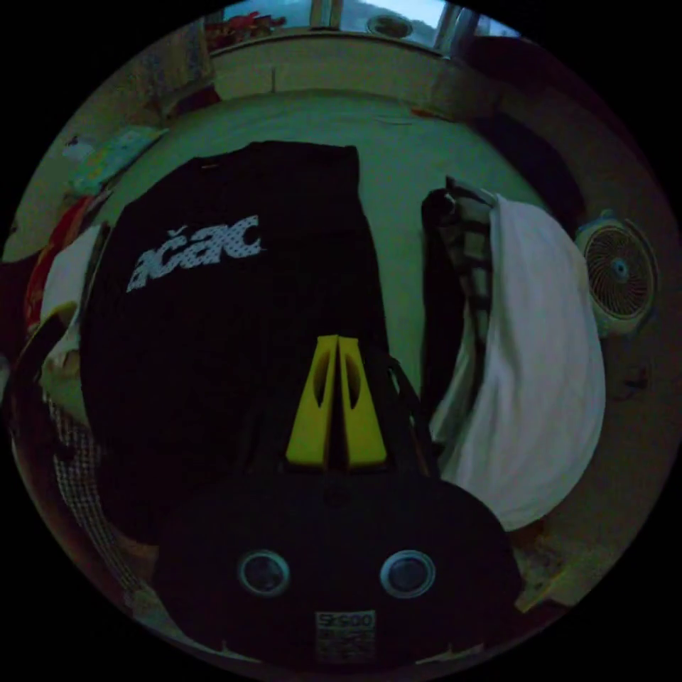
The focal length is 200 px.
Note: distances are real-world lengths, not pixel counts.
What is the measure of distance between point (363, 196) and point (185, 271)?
424 millimetres

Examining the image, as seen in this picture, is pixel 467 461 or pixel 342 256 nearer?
pixel 467 461

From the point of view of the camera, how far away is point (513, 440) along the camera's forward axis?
6.87 inches

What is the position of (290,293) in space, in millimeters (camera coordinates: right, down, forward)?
(-85, -88, 307)

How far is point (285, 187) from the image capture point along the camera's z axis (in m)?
0.346

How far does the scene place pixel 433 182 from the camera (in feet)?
1.384

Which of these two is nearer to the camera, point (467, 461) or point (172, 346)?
point (467, 461)

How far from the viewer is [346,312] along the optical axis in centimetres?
30.1

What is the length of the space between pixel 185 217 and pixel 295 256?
371 millimetres

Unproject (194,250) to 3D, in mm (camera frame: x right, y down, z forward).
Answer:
(-330, -214, 337)

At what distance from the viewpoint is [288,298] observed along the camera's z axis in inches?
12.03

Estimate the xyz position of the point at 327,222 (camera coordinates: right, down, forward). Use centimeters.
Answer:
(-2.9, -23.2, 32.7)

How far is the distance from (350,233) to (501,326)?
11.11 inches

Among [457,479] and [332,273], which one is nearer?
[457,479]

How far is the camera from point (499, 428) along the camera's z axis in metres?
0.184

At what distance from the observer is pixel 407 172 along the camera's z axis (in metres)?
0.423

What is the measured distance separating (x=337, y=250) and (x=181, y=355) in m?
0.340

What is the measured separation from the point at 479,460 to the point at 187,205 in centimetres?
80.3

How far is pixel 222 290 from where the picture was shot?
0.318 metres

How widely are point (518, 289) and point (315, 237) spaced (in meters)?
0.320

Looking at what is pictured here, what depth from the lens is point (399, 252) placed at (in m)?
0.355
